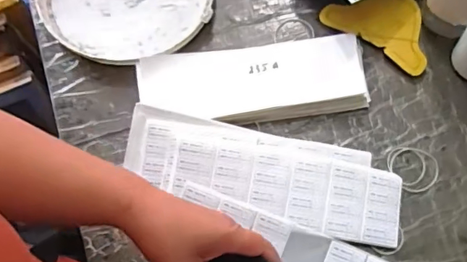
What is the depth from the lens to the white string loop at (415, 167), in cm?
54.2
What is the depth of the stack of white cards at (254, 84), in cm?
55.2
